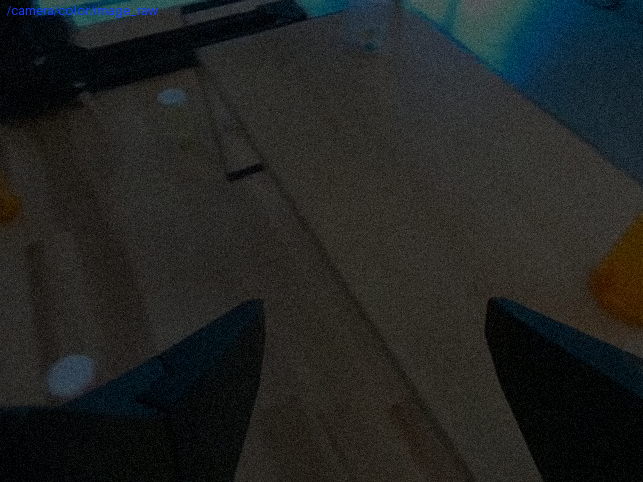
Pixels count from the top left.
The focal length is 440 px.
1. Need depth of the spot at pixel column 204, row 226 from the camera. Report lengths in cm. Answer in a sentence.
Along the camera's viewing axis, the spot at pixel column 204, row 226 is 43.0 cm out.
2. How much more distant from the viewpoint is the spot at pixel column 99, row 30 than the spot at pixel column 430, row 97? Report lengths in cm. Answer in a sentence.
Taking the spot at pixel column 430, row 97 as the reference, the spot at pixel column 99, row 30 is farther away by 32.7 cm.
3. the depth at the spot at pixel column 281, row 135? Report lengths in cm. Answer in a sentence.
Looking through the camera, the spot at pixel column 281, row 135 is about 28.8 cm away.
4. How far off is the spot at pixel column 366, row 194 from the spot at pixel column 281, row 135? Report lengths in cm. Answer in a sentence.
Measured in 3D, the distance from the spot at pixel column 281, row 135 to the spot at pixel column 366, row 194 is 7.4 cm.
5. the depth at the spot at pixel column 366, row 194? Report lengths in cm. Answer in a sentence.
The image puts the spot at pixel column 366, row 194 at a depth of 25.7 cm.
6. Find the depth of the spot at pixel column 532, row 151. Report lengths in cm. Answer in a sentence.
The spot at pixel column 532, row 151 is at a depth of 28.0 cm.
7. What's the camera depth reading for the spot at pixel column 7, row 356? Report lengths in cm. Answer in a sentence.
The range from the camera to the spot at pixel column 7, row 356 is 35.2 cm.
